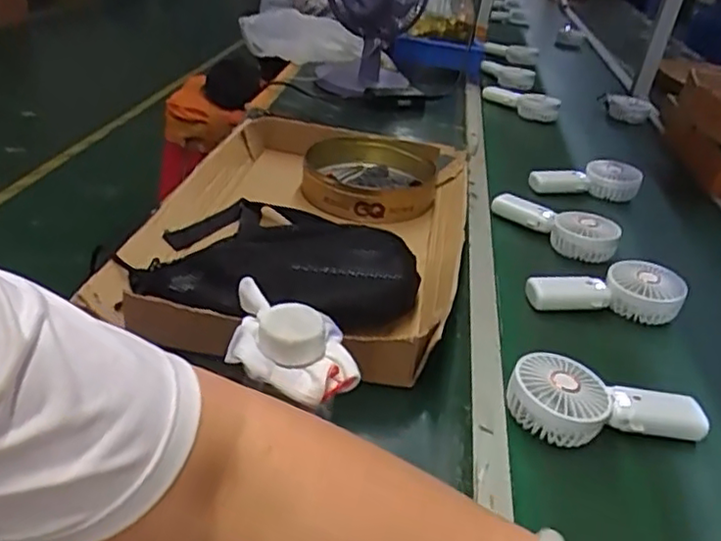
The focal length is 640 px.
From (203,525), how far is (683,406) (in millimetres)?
468

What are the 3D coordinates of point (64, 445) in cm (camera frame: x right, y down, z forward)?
(-11.7, 6.9, 25.5)

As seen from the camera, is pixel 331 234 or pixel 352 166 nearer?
pixel 331 234

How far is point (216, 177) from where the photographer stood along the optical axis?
88.5 centimetres

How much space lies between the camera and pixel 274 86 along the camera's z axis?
116.7 cm

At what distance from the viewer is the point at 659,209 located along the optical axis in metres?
1.053

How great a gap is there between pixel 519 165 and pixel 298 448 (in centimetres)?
113.9

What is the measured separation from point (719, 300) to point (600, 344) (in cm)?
14.9

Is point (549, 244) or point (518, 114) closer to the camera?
point (549, 244)

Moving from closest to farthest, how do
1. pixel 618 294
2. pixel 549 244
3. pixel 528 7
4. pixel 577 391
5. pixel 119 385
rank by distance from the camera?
pixel 119 385 → pixel 577 391 → pixel 618 294 → pixel 549 244 → pixel 528 7

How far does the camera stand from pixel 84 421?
0.260 metres

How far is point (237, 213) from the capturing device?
31.24 inches

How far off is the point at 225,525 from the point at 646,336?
0.594m

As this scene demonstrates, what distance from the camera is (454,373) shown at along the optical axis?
1.976 feet

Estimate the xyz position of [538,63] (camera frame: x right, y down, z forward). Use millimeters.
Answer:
(427, -498, 1544)

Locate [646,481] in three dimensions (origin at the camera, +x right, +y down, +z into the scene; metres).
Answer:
(0.266, 0.197, 0.600)

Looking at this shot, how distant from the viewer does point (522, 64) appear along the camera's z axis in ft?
5.084

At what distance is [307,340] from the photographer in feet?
1.323

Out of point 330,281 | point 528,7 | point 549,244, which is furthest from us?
point 528,7

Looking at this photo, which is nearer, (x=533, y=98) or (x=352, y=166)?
(x=352, y=166)

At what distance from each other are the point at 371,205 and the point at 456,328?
0.228m

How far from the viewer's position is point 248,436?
1.039 ft

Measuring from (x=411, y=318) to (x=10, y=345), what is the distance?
0.467 m
